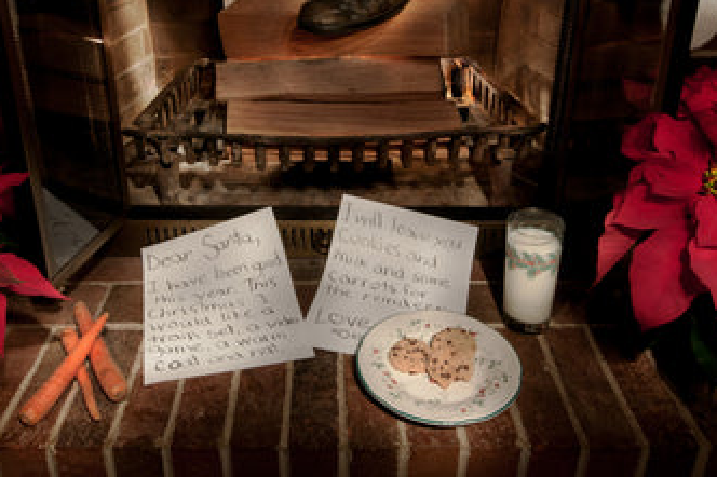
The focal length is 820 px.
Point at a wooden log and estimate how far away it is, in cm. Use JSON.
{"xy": [385, 39], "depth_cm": 127.7}
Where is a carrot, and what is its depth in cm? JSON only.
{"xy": [61, 376], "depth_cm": 98.9}
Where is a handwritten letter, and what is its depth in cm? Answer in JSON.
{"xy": [219, 301], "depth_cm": 112.0}
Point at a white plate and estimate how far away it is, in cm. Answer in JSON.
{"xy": [417, 385], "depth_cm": 97.5}
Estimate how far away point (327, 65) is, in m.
1.288
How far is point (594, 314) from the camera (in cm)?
112.6
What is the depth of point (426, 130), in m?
1.228
